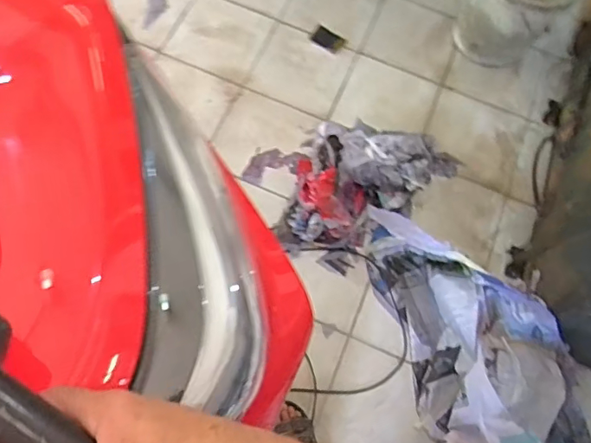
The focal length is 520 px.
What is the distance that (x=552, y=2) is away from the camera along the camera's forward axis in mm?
1588

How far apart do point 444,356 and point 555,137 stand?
0.688 m

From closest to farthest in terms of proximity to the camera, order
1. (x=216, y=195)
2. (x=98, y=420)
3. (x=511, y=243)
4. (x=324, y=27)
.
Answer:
(x=98, y=420) → (x=216, y=195) → (x=511, y=243) → (x=324, y=27)

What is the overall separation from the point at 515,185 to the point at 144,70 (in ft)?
4.204

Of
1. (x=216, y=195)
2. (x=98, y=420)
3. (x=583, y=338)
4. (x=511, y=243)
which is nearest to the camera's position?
(x=98, y=420)

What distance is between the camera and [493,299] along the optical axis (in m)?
1.302

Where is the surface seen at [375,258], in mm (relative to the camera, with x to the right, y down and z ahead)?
(224, 102, 1459)

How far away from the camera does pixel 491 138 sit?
163.8 centimetres

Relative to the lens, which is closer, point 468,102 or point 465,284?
point 465,284

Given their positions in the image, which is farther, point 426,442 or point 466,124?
point 466,124

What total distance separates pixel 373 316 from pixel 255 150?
59.4 cm

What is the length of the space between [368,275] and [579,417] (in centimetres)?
62.7

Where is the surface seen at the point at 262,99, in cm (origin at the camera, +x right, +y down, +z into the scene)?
(-10.3, -38.0, 159.9)

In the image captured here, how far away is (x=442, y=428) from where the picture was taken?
1306 mm

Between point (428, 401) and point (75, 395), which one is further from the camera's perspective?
point (428, 401)

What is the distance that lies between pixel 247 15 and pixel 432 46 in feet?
2.106

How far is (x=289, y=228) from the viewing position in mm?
1453

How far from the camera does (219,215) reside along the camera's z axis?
643 mm

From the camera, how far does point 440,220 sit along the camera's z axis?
1.511m

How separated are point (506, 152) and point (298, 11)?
0.815 m

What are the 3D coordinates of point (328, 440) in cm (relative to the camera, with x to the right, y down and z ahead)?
(7.9, 53.2, 127.7)

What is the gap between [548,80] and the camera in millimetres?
1712

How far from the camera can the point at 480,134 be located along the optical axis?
164.3 cm
